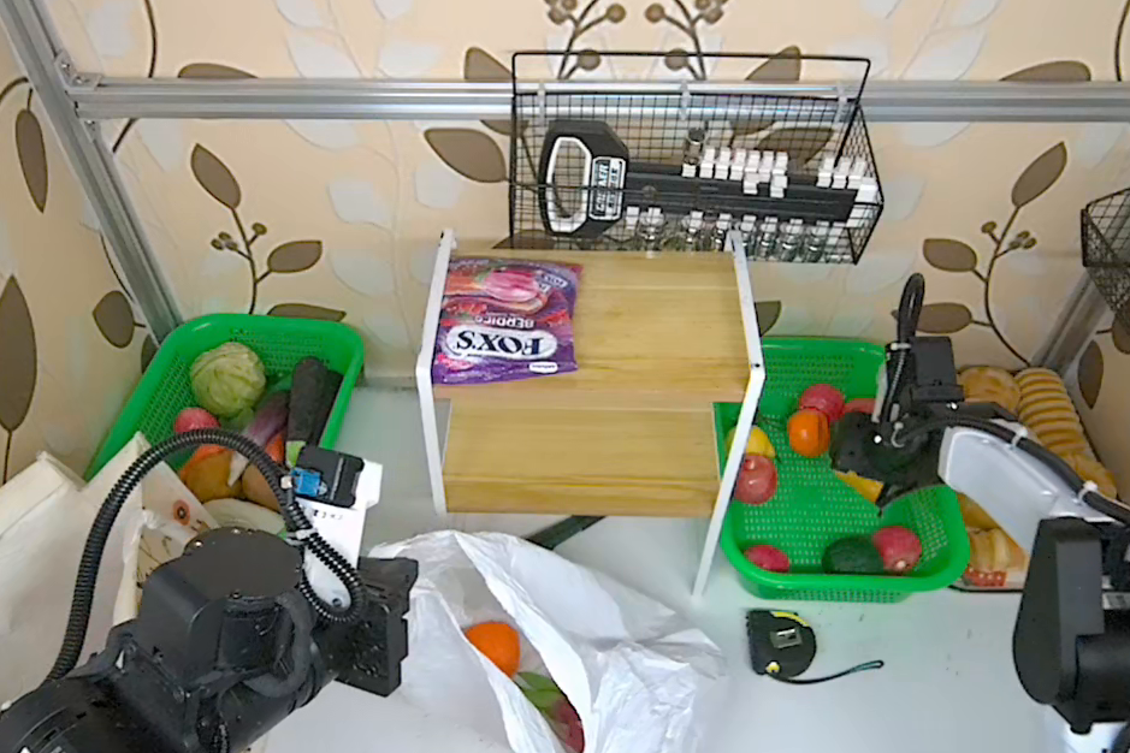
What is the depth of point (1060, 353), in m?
1.190
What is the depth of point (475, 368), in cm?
75.9
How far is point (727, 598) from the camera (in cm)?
100.9
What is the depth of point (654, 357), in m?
0.786
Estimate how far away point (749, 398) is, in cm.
75.8
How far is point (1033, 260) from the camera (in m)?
1.101
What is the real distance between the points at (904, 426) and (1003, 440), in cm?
10.0
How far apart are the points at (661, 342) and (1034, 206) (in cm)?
55.9
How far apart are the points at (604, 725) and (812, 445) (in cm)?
52.8
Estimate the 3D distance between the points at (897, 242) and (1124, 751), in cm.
67.7
